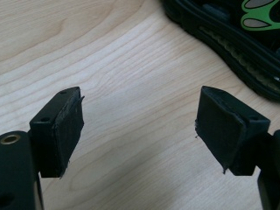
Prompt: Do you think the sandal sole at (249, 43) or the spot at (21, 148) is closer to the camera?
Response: the spot at (21, 148)

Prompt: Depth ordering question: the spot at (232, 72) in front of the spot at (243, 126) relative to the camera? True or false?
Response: false

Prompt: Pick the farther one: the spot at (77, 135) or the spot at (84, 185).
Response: the spot at (84, 185)

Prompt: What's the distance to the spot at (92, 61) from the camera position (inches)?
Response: 6.1 inches

